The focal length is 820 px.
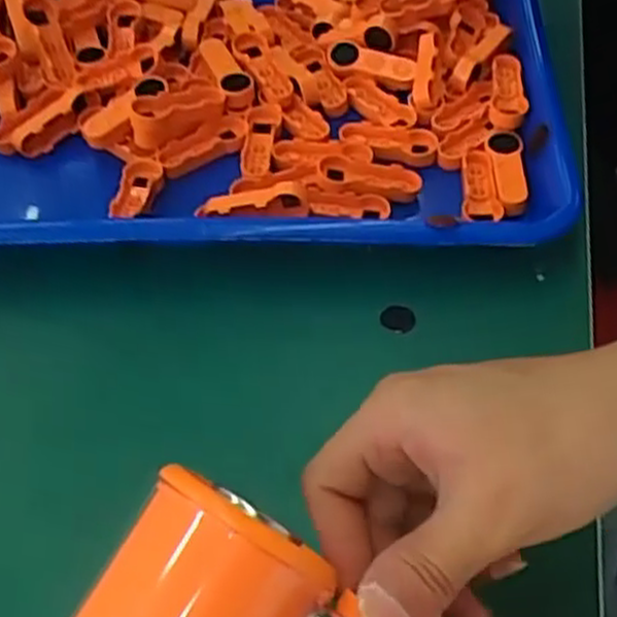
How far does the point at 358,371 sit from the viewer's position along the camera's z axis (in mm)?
351

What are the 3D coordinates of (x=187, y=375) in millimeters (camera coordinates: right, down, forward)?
(-51, 29, 348)

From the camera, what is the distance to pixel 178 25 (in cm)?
46.6

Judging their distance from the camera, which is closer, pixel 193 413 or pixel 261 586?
pixel 261 586

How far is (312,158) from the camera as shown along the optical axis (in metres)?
0.413

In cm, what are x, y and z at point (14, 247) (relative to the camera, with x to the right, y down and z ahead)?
(-12.9, -2.6, 36.9)

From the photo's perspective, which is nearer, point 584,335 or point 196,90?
point 584,335

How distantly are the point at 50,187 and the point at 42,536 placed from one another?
186mm

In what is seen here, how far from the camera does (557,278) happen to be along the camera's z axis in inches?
14.85

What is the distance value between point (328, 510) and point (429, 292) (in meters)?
0.156

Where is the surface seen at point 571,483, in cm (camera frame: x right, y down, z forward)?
(7.1, 4.8, 21.6)

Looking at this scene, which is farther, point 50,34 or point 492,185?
point 50,34

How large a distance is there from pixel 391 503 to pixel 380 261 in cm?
14.7

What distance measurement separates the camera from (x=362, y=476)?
23.9 cm

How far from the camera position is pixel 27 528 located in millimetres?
316

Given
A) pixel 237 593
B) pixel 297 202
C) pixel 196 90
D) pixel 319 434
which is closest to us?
pixel 237 593

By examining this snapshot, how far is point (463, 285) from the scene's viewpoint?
37.5 centimetres

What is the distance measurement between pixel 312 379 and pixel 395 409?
11.7 cm

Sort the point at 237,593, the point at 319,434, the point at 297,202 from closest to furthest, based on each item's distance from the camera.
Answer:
the point at 237,593 → the point at 319,434 → the point at 297,202

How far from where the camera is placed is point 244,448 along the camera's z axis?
33.6 centimetres

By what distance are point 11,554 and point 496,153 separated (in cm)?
28.3

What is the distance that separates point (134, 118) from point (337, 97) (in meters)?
0.106

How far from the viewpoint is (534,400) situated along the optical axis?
0.224 meters
